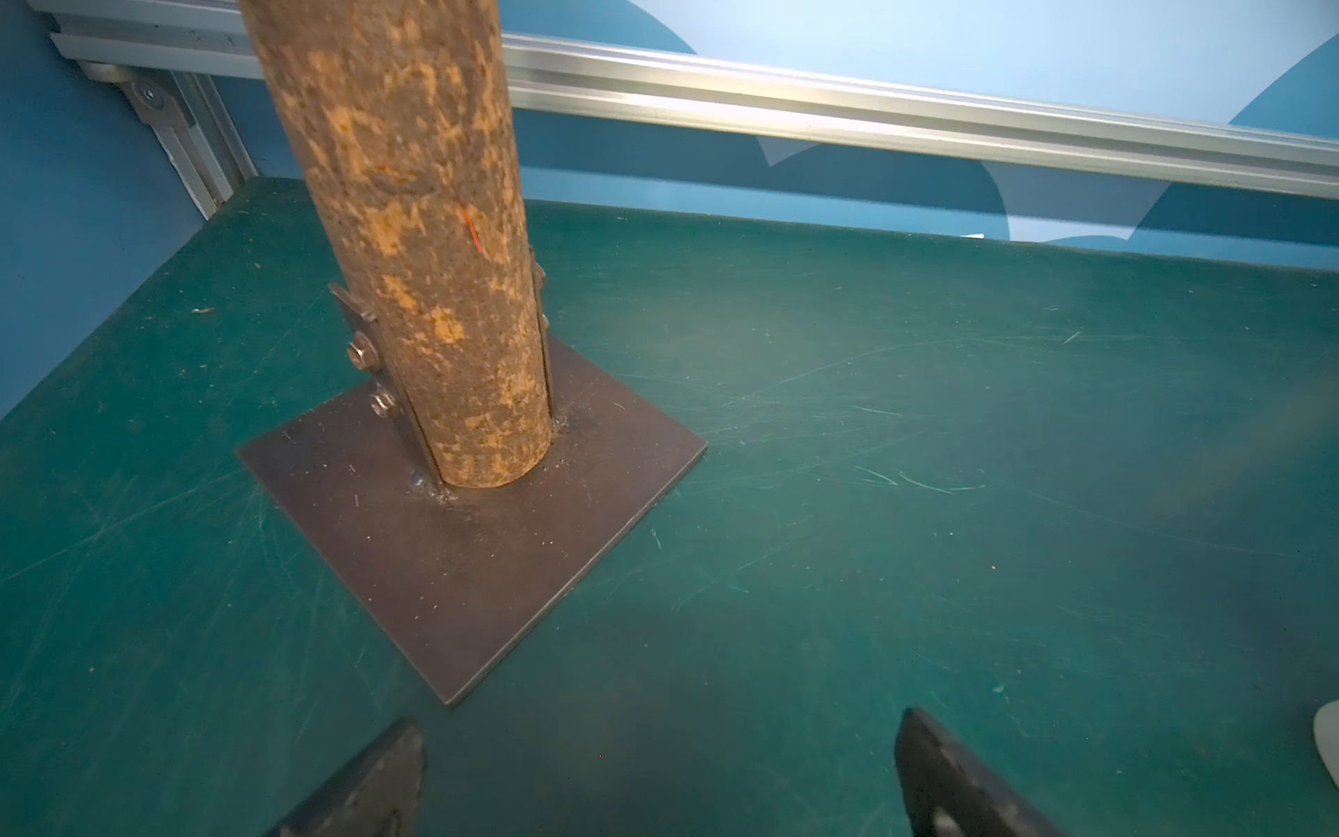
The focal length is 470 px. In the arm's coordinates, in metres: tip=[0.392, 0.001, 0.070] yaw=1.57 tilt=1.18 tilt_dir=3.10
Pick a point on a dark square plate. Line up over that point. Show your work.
Dark square plate: pixel (506, 565)
Going straight down, the gripper lands at: (643, 761)
Gap right in the image ≈ -0.053 m
Gap up in the image ≈ 0.057 m
Image right, in the arm's axes = (cos(yaw), sin(yaw)) = (cos(1.57), sin(1.57)) = (0.001, 1.000)
Image up, in the arm's axes = (-sin(yaw), cos(yaw)) = (-1.000, 0.001)
Move = gap right × image right + gap up × image up = -0.053 × (0.001, 1.000) + 0.057 × (-1.000, 0.001) = (-0.057, -0.053) m
Target = tip + move = (0.392, 0.001) + (-0.057, -0.053) = (0.335, -0.052) m
Distance to move = √((-0.057)² + (-0.053)²) = 0.078 m
Lined up already (within 0.02 m)? 0.078 ≥ 0.02, so no
